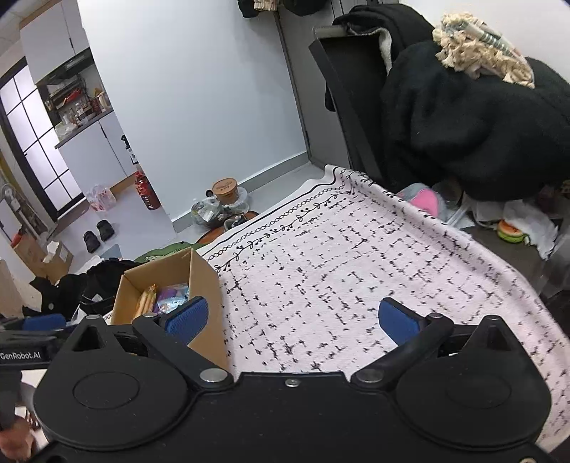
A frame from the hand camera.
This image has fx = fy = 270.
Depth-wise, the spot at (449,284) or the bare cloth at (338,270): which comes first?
spot at (449,284)
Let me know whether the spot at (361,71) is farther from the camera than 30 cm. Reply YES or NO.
YES
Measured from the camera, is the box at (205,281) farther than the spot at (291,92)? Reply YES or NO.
NO
